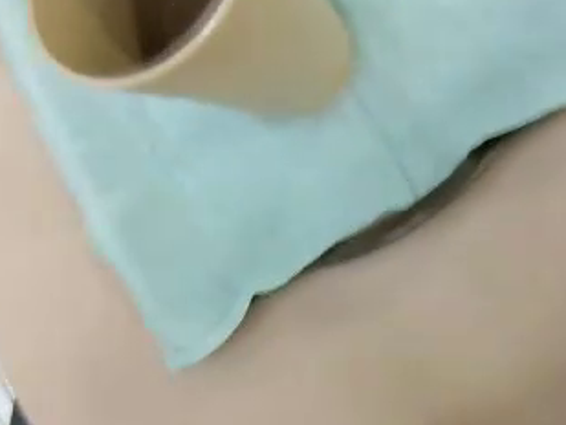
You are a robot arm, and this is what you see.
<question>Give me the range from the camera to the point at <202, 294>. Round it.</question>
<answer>36 centimetres.</answer>
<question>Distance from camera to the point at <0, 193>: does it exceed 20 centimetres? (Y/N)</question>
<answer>Y.</answer>
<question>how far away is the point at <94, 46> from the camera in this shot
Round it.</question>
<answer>24 centimetres.</answer>
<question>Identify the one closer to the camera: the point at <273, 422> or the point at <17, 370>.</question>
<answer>The point at <273, 422>.</answer>
